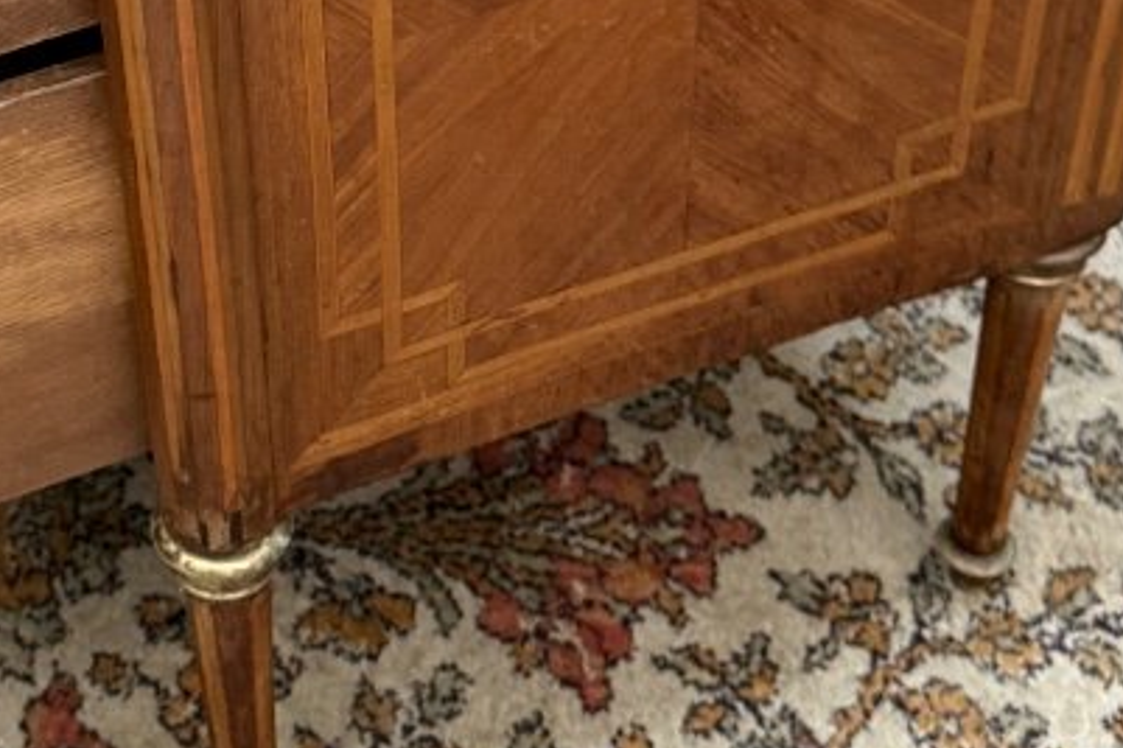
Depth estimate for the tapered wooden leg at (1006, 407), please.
about 1.64 m
